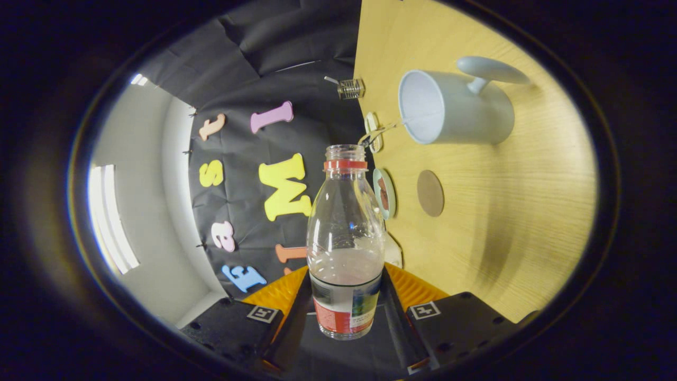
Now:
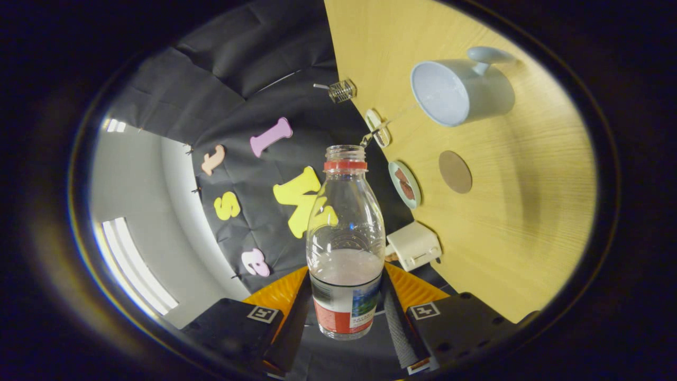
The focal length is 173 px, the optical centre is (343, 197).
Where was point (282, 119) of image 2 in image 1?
[287, 103]
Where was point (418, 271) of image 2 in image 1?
hidden
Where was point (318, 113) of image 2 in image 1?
[323, 105]
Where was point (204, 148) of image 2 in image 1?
[207, 114]
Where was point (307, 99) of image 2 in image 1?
[317, 89]
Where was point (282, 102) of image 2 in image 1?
[292, 87]
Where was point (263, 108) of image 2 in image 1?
[273, 89]
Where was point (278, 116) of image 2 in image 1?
[285, 99]
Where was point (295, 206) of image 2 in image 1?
[275, 189]
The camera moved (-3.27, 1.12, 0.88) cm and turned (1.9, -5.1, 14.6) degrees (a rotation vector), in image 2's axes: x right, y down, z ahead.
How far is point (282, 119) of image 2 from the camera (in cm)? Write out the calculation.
Same point in image 1: (287, 103)
Lens distortion: too large to triangulate
Depth by eye ≈ 86.8 cm
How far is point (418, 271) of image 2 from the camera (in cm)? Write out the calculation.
Same point in image 1: hidden, so can't triangulate
Depth by eye ≈ 81.5 cm
